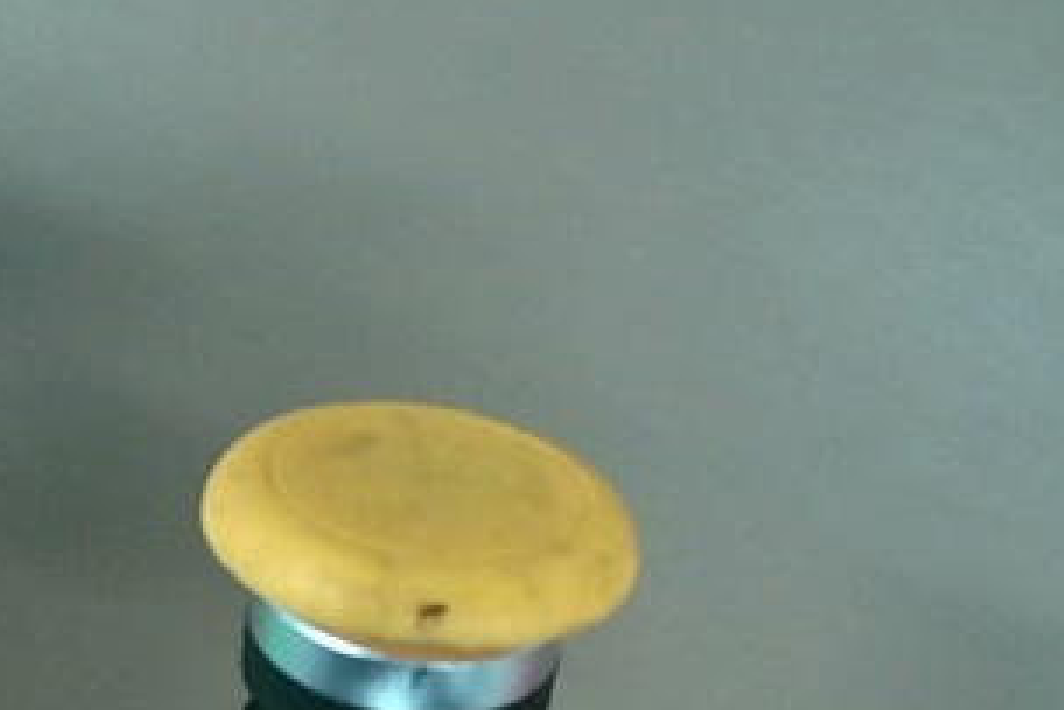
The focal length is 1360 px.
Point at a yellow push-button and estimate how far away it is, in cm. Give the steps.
Location: (421, 533)
Opposite edges: (204, 531), (631, 531)
Size in pixels = 631 - 204 = 427 px
Actual size ~ 4.0 cm
Distance = focal length * actual size / size in pixels = 1360 * 4.0 / 427 = 12.7 cm
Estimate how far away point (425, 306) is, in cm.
31.7
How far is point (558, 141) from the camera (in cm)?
30.7
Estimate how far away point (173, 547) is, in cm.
33.6
